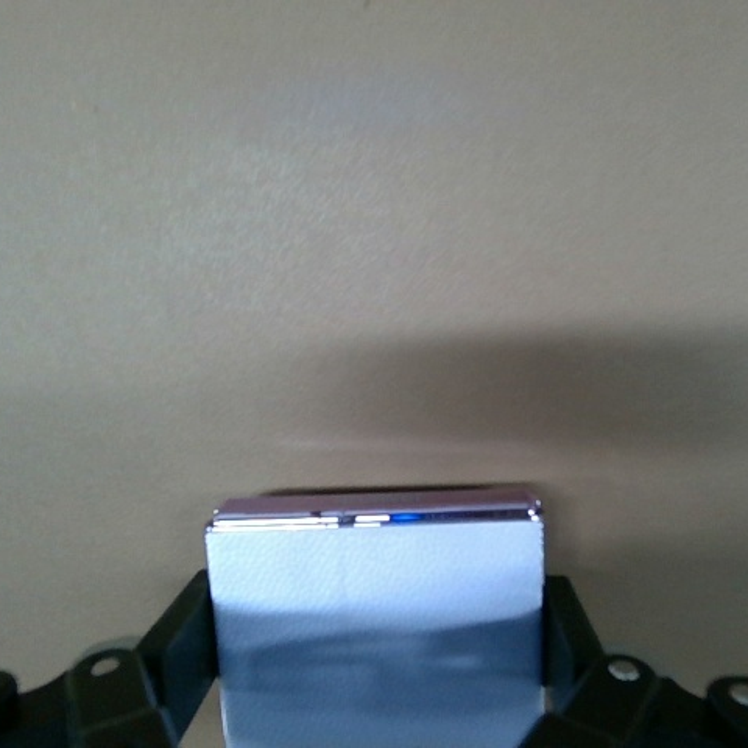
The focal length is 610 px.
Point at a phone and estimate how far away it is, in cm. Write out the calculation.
Location: (379, 611)
Edge pixels: (215, 617), (539, 617)
Apparent size = 539 - 215 = 324 px
Physical size: about 7.5 cm
Depth = focal length * physical size / apparent size = 610 * 7.5 / 324 = 14.1 cm
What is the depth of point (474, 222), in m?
0.144
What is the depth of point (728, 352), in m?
0.144
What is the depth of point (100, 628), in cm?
16.1
